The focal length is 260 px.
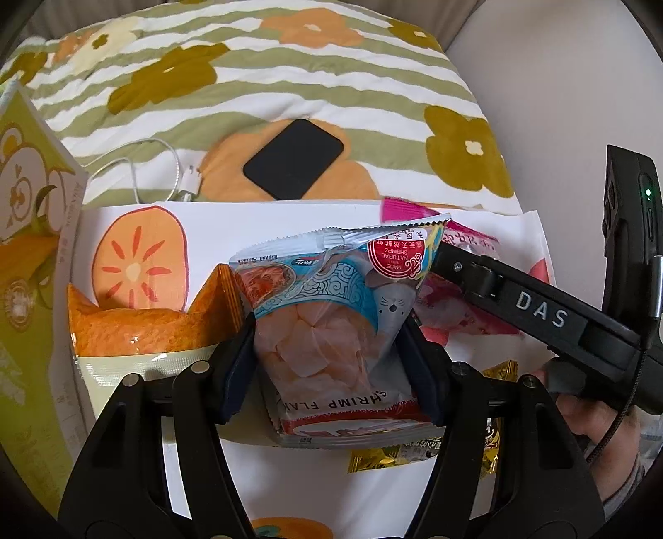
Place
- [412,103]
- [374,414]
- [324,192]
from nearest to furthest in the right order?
[374,414] < [324,192] < [412,103]

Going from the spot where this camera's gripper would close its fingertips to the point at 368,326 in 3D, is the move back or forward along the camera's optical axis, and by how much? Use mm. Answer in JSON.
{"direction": "back", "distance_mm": 39}

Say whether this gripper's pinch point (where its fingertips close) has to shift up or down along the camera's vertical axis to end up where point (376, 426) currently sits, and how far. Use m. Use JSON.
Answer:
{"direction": "down", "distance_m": 0.035}

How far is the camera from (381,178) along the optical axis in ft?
1.267

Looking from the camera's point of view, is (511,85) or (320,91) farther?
(511,85)

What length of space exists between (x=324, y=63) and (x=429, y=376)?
59.2 cm

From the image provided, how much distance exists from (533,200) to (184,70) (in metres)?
0.947

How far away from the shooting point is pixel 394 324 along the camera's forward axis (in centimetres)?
9.2

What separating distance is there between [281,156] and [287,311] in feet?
1.035

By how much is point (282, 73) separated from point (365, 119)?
196mm

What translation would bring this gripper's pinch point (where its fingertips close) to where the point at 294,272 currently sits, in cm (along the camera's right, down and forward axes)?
(-1.5, -2.9, -2.7)

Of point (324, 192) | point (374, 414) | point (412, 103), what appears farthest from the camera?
point (412, 103)

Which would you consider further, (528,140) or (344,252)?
(528,140)

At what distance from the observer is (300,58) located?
1.393ft

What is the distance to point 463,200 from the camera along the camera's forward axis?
41.6 cm

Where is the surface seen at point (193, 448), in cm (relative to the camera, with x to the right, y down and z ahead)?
(-3.4, 4.7, 4.3)

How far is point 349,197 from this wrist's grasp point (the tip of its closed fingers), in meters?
0.268

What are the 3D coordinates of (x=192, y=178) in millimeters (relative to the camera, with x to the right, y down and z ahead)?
(-191, -110, 302)

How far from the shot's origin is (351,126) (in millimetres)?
400

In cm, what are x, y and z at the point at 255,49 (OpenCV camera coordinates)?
(-16.8, -45.7, 40.2)

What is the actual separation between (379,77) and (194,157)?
43.4 centimetres

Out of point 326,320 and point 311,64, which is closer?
point 326,320

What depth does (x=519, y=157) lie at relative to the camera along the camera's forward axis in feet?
1.966

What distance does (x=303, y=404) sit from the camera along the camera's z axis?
9.2cm

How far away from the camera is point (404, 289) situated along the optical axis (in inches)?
3.62

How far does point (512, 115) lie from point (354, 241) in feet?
2.960

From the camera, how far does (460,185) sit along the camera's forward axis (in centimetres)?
42.1
